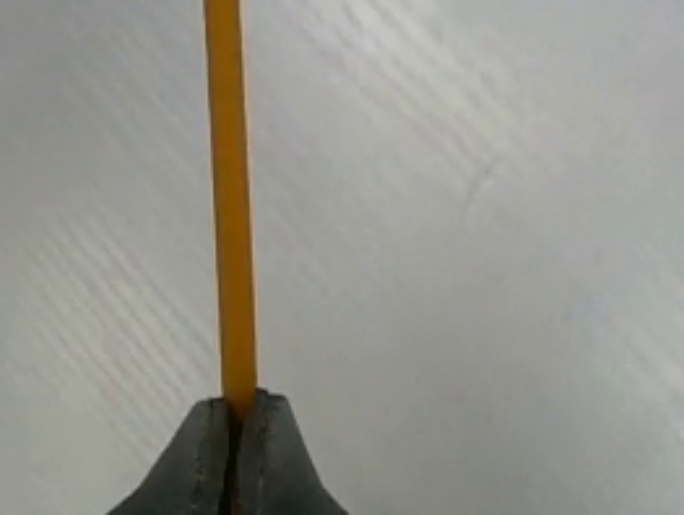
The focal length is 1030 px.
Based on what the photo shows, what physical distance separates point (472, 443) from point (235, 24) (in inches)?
4.48

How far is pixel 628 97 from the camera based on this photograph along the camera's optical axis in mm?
241

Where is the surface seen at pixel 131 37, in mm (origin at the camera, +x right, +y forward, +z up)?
(-51, 249, 53)

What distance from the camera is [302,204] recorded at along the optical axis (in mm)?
245

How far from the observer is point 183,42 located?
9.76 inches

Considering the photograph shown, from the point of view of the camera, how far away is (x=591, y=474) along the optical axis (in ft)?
0.79

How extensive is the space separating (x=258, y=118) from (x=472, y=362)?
0.252ft

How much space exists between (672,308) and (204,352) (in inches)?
4.31

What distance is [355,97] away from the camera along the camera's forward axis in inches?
9.64

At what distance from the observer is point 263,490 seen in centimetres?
10.3

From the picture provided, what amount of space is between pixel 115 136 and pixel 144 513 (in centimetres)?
16.4

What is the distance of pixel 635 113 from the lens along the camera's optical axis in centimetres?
24.1

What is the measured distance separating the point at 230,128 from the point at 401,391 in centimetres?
7.4

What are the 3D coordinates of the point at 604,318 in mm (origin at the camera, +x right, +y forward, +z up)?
(60, 241, -14)

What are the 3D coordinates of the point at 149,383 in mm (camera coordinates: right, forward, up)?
(-47, 247, -31)

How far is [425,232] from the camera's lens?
0.799 feet

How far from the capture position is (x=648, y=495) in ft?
0.79

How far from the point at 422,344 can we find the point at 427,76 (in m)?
0.06
